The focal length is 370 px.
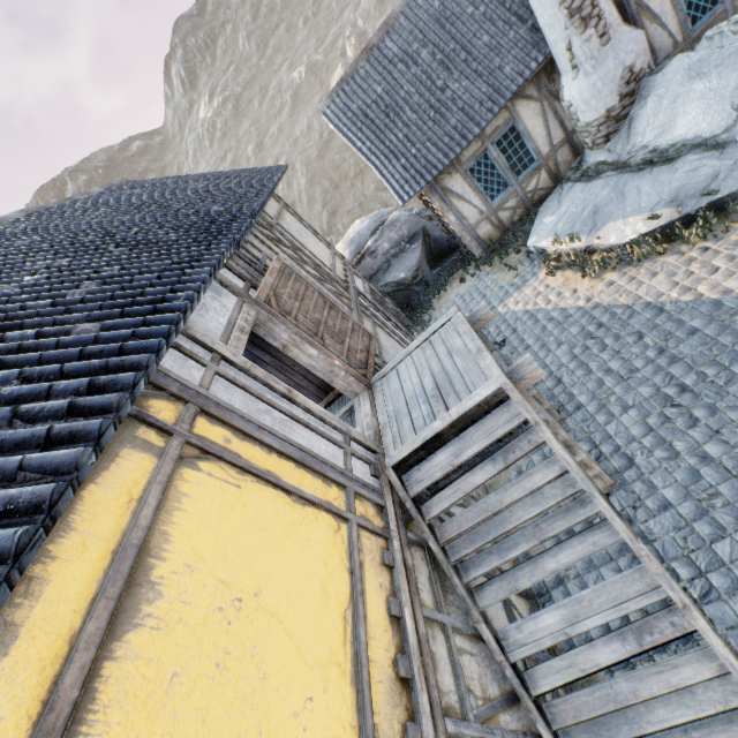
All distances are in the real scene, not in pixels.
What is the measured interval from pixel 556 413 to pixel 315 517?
4.84 metres

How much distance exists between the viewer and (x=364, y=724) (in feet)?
7.73

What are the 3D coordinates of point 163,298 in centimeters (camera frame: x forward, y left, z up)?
(291, 162, 56)

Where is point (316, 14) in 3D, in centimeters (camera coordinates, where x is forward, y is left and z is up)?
(6322, 899, 6075)

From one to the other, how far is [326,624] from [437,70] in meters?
11.7

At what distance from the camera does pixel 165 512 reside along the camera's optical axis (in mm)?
2334

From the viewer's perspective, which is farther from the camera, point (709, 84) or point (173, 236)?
point (709, 84)

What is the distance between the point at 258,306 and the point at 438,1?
9.72 m

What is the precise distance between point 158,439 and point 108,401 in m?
0.88

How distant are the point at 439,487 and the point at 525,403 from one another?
1722 mm

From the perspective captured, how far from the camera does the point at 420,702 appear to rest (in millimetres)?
2738

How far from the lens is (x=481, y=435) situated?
13.1 feet

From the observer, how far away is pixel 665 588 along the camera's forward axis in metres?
3.07

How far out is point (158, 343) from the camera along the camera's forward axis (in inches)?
90.7

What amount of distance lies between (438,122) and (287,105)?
60888 mm

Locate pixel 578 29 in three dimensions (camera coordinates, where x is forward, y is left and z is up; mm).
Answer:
(7531, -4272, 6931)

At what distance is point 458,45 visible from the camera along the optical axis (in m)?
9.03

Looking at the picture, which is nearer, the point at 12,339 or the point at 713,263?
the point at 12,339

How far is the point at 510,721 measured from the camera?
3350mm

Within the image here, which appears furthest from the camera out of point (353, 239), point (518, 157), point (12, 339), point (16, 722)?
point (353, 239)

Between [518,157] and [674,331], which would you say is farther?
[518,157]

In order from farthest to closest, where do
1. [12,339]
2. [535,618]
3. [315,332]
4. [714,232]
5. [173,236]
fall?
[714,232] → [315,332] → [173,236] → [535,618] → [12,339]

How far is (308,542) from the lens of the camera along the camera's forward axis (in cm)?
303
